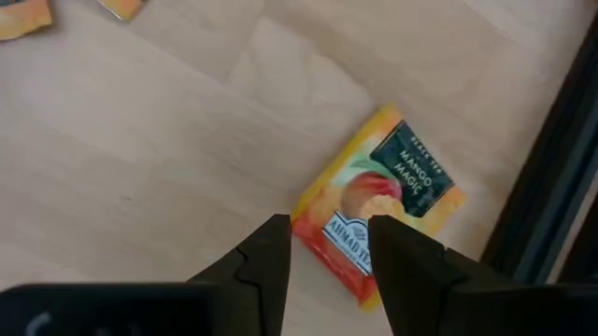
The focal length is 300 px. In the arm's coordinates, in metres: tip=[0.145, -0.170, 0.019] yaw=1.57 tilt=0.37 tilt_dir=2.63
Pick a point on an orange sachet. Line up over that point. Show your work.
Orange sachet: at (379, 203)
Where the gripper would land: (316, 211)
Gap right in the image ≈ 0.028 m
Gap up in the image ≈ 0.003 m
Image right, in the arm's axes = (cos(yaw), sin(yaw)) = (cos(1.57), sin(1.57)) = (0.001, 1.000)
Image up, in the arm's axes = (-sin(yaw), cos(yaw)) = (-1.000, 0.001)
Move = gap right × image right + gap up × image up = 0.028 × (0.001, 1.000) + 0.003 × (-1.000, 0.001) = (-0.003, 0.028) m
Target = tip + move = (0.145, -0.170) + (-0.003, 0.028) = (0.142, -0.142) m
Distance to move = √((-0.003)² + 0.028²) = 0.028 m
Lined up to begin with (within 0.02 m)? 0.028 ≥ 0.02, so no
